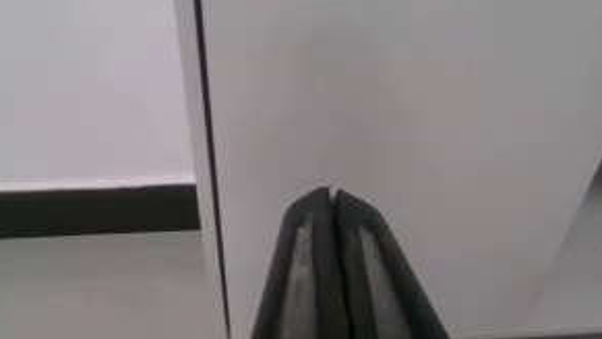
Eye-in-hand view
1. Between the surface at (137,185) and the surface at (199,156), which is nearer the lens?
the surface at (199,156)
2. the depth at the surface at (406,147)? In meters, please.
about 0.428 metres
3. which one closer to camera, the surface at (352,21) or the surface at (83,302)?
the surface at (352,21)
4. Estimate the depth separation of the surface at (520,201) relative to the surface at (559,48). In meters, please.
about 0.083 metres
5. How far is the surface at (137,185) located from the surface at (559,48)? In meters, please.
about 0.529 metres
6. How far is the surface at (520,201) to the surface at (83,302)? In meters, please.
about 0.510 metres
